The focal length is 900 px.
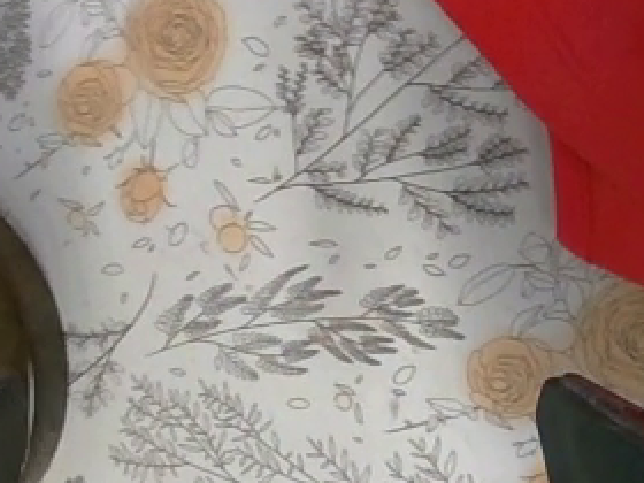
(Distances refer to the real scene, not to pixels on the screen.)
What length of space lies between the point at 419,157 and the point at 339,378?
0.079 metres

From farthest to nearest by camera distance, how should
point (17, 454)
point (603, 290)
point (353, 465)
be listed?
point (353, 465) → point (603, 290) → point (17, 454)

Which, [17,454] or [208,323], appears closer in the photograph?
[17,454]

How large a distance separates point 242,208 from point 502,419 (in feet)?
0.366

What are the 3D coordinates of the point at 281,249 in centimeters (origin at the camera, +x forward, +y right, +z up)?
(30.7, -1.4, -0.3)

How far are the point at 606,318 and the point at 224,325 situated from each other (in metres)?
0.128

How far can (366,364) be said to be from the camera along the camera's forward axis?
0.301m

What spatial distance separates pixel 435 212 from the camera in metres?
0.289

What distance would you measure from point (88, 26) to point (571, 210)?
0.593 ft

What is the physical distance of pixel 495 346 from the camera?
286mm

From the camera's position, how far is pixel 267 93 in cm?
30.3

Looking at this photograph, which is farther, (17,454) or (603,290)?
(603,290)

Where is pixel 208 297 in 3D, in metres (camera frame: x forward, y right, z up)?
(0.319, -0.041, -0.020)

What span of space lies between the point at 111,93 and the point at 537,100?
5.93 inches

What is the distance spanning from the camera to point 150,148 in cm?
32.0

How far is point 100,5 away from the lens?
1.056ft

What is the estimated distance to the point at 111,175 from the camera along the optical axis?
32.7 cm

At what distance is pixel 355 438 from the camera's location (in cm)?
30.5

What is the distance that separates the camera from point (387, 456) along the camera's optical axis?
302mm

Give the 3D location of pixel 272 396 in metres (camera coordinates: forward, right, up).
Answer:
(0.314, -0.017, -0.055)

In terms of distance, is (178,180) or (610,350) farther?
(178,180)

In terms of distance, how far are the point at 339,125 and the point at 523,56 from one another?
6.3 centimetres

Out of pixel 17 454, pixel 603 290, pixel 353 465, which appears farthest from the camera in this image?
pixel 353 465
